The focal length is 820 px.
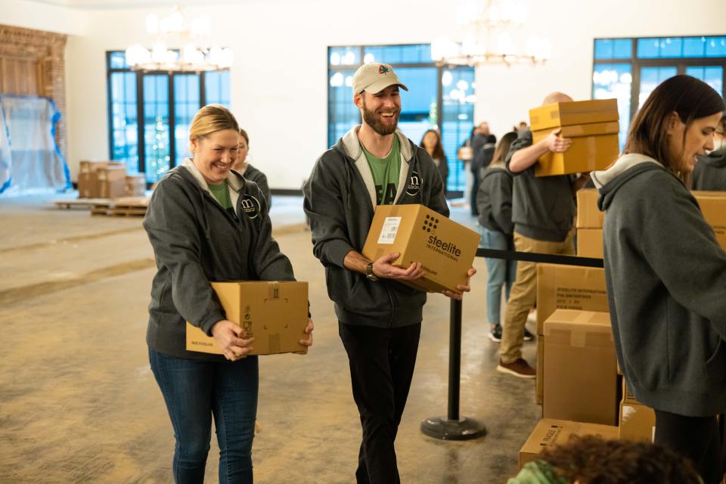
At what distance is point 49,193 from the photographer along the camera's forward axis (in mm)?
18656

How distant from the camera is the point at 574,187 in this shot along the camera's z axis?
4488mm

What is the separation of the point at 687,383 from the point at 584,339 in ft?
5.10

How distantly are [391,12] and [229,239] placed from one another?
1451cm

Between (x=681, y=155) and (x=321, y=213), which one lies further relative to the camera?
(x=321, y=213)

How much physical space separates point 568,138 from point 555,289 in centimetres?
74

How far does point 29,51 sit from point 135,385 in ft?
51.9

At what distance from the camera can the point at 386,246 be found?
2451 millimetres

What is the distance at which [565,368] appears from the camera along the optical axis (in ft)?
11.1

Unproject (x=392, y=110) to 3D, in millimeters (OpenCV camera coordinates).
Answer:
(91, -411, 2564)

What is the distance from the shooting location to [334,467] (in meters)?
3.38

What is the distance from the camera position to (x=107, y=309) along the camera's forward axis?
6465 millimetres

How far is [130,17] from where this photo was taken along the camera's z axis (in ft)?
60.5

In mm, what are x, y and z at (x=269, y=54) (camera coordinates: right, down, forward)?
(-1966, -3957, 17250)

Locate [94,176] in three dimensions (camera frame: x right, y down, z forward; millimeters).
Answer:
(-5084, -1241, 15539)

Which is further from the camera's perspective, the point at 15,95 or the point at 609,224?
the point at 15,95

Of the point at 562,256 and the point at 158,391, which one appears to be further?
the point at 158,391

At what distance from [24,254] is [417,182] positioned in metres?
7.75

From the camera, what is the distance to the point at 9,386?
445 cm

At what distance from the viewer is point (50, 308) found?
6508mm

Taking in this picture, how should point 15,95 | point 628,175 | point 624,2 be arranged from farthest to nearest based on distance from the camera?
point 15,95 → point 624,2 → point 628,175

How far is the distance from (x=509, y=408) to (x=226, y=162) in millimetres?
2419

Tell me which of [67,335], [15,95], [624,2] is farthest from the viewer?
[15,95]
